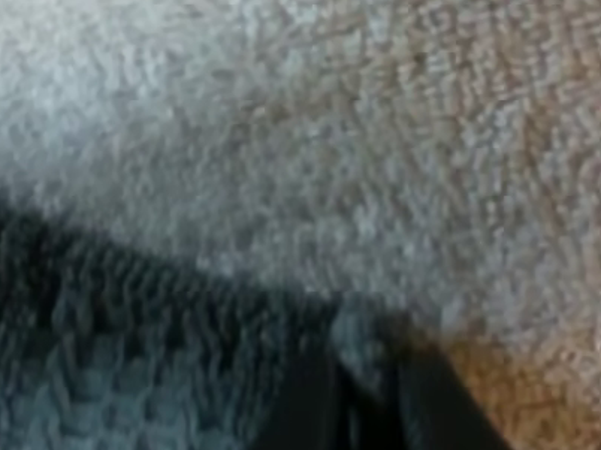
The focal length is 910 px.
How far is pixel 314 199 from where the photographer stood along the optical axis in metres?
0.123

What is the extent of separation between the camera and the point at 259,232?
12.6 centimetres

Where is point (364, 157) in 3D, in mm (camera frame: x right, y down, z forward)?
(8, -9, 120)

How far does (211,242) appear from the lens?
0.127m

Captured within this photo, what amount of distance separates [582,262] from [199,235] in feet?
0.171

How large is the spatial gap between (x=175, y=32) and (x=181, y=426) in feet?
0.180

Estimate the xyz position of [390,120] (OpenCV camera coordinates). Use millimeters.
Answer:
(12, -14, 118)

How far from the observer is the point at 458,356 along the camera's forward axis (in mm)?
128

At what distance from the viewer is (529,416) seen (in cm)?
13.0

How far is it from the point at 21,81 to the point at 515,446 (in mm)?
85

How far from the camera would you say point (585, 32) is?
112 millimetres

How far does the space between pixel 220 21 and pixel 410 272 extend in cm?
4.2

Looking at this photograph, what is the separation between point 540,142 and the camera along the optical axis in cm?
11.7

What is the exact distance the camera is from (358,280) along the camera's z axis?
0.414 ft

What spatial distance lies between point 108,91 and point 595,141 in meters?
0.064

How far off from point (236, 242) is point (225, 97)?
0.067ft

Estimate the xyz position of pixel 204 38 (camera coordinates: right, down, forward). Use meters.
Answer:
(-0.013, -0.024, 0.118)

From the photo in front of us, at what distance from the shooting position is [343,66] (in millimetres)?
117
